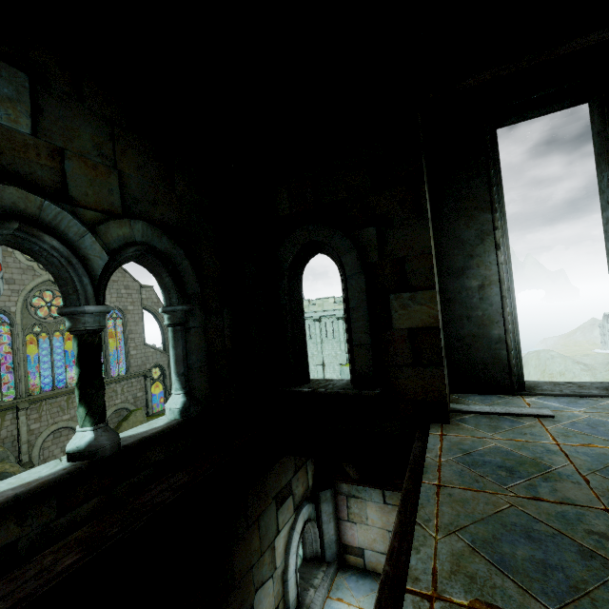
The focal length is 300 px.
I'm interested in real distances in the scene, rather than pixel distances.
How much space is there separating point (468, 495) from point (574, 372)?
88.3 metres

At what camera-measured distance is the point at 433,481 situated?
2309 mm

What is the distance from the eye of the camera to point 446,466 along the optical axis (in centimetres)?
249

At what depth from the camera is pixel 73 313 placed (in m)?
2.39

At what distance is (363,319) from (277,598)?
13.5ft

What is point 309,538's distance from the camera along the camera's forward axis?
17.6ft

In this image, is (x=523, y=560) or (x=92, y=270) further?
(x=92, y=270)

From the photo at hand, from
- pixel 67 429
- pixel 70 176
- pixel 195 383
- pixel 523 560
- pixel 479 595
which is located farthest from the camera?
pixel 67 429

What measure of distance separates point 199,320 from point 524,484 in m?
3.28

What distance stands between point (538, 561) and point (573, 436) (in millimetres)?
1833

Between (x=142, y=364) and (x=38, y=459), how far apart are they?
11.0 m

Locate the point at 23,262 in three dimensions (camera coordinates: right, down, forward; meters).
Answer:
(-22.29, -3.36, 24.14)

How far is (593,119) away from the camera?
3957 millimetres

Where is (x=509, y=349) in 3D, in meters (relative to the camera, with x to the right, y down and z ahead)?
(2.77, 0.61, 4.11)

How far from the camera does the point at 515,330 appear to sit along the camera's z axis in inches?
164

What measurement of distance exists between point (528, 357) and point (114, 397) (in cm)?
8835

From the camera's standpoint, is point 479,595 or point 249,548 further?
point 249,548

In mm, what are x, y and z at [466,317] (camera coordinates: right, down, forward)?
(2316, 183, 4348)

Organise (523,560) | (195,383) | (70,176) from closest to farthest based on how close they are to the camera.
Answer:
(523,560), (70,176), (195,383)

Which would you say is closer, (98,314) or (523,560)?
(523,560)

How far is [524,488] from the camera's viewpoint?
2.12 metres

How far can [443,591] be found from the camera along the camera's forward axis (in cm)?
142

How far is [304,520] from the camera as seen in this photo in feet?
16.5
